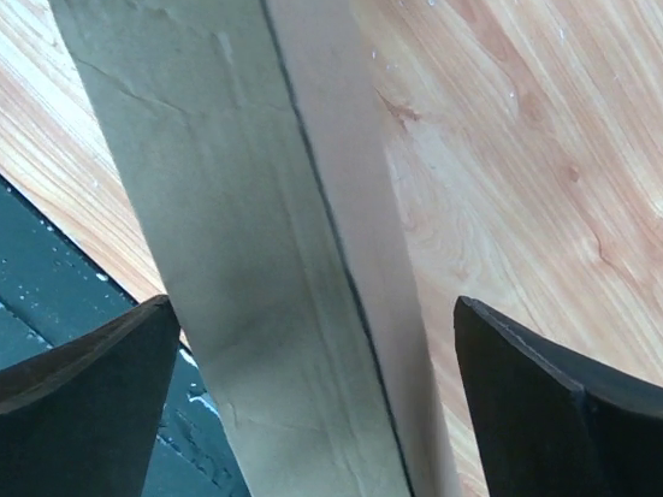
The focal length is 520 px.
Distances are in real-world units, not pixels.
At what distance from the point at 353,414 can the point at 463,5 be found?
0.237m

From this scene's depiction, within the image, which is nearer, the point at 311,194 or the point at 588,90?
the point at 311,194

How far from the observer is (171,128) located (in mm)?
111

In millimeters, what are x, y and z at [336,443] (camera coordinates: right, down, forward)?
(1, 51, 135)

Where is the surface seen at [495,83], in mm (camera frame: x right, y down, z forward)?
(92, -93, 293)

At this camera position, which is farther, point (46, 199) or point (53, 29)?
point (46, 199)

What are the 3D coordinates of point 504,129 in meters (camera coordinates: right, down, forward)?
(0.101, -0.070, 0.303)

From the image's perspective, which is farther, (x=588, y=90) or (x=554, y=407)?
(x=588, y=90)

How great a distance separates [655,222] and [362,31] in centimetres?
21.7

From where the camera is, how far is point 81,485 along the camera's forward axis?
88 mm

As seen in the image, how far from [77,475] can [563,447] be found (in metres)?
0.081

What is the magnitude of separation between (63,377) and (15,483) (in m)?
0.019

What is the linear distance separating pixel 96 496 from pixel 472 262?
275mm

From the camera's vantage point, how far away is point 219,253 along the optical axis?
0.391 feet

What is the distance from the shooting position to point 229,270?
0.395ft

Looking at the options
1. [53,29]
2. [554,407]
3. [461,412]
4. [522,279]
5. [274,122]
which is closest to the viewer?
[554,407]

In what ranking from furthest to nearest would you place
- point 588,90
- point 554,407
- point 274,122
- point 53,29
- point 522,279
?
1. point 522,279
2. point 588,90
3. point 53,29
4. point 274,122
5. point 554,407

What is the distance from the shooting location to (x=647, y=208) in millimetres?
324

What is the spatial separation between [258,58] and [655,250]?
32.2 centimetres

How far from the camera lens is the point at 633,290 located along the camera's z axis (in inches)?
13.54

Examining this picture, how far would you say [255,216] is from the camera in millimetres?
115

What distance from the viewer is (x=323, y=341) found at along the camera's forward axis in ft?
0.406

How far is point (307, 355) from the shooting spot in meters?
0.126
